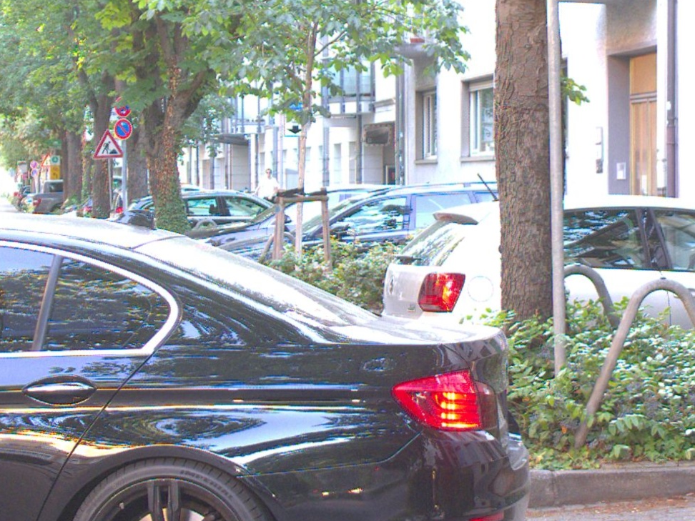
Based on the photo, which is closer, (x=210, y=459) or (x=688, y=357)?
(x=210, y=459)

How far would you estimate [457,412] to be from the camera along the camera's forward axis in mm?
7668

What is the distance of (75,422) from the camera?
7.70 m

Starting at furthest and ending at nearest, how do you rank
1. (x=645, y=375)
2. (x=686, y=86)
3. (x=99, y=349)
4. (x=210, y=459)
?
(x=686, y=86) > (x=645, y=375) > (x=99, y=349) > (x=210, y=459)

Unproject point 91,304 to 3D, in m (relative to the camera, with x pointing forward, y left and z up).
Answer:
(8.02, 0.84, -0.14)

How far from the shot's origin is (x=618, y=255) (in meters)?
15.4

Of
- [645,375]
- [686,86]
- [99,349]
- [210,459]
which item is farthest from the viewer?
[686,86]

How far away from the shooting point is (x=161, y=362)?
7.75 m

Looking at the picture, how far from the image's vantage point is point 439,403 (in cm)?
773

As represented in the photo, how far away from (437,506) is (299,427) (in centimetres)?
50

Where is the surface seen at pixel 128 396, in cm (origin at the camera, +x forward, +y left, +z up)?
(764, 69, -42)

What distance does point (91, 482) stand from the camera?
7.67 metres

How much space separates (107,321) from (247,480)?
2.44 ft

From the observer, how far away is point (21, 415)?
778cm

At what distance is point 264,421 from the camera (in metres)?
7.62

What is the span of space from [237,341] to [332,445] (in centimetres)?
52

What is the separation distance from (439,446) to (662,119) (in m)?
27.6

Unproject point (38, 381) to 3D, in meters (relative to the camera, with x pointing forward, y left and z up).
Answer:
(7.76, 0.98, -0.38)

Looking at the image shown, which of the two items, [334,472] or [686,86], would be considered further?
[686,86]

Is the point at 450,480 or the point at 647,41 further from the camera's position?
the point at 647,41

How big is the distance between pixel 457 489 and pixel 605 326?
21.3 ft

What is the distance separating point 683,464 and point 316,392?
15.8ft

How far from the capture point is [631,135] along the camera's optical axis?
35548 mm
